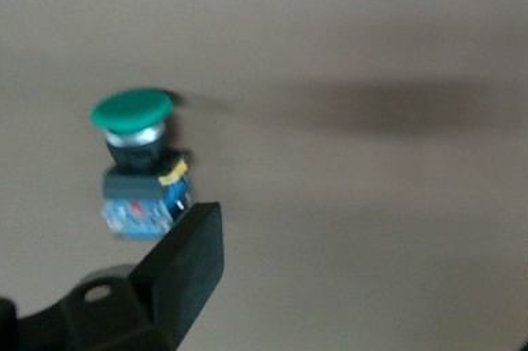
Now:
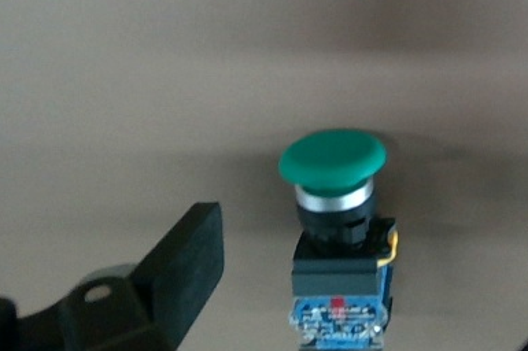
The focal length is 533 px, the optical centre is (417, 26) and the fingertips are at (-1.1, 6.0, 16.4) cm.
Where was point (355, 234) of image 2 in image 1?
[143, 160]
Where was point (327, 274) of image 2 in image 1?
[127, 186]
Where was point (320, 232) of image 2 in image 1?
[119, 158]
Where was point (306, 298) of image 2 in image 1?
[113, 201]
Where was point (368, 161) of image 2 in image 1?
[153, 112]
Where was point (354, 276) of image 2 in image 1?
[146, 187]
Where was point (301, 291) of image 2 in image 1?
[109, 196]
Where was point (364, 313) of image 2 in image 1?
[154, 213]
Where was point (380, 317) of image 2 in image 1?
[166, 216]
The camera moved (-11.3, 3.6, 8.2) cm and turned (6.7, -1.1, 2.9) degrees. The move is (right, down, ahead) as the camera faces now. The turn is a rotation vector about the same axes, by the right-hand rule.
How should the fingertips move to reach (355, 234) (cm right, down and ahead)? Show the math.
Same point in image 1: (143, 160)
Lens distortion: small
Corrected for the turn = (143, 160) rotated by (-6.7, 1.1, -2.9) degrees = (154, 241)
Shift in x = 154 - 355 = -201 px
Pixels from centre = 154 - 417 = -263 px
Depth = (focal length × move right - pixels from centre × move ahead) / shift = (533 × (-11.3) - (-263) × 8.2) / (-201) = (-6022.9 - (-2156.6)) / (-201) = -3866.3 / (-201) = 19.2 cm
Right of the camera = (x - centre x) × depth / focal length = (355 - 417) × 19.2 / 533 = -2.2 cm
Down from the camera = (y - centre y) × depth / focal length = (234 - 26) × 19.2 / 533 = 7.5 cm
From the fingertips = (right, down, depth) - fingertips = (-2.2, 7.5, 19.2) - (-1.1, 6.0, 16.4) = (-1.1, 1.5, 2.8) cm
Between the fingers? no
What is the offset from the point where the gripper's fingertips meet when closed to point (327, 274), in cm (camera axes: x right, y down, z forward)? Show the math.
Same point in image 1: (127, 186)
Lens distortion: small
Corrected for the turn = (127, 186) rotated by (-6.7, 1.1, -2.9) degrees = (138, 270)
Shift in x = 138 - 327 = -189 px
Pixels from centre = 138 - 417 = -279 px
Depth = (focal length × move right - pixels from centre × move ahead) / shift = (533 × (-11.3) - (-279) × 8.2) / (-189) = (-6022.9 - (-2287.8)) / (-189) = -3735.1 / (-189) = 19.8 cm
Right of the camera ≈ -3.4 cm
Down from the camera ≈ 9.3 cm
From the fingertips = (right, down, depth) - fingertips = (-3.4, 9.3, 19.8) - (-1.1, 6.0, 16.4) = (-2.3, 3.3, 3.4) cm
Between the fingers? no
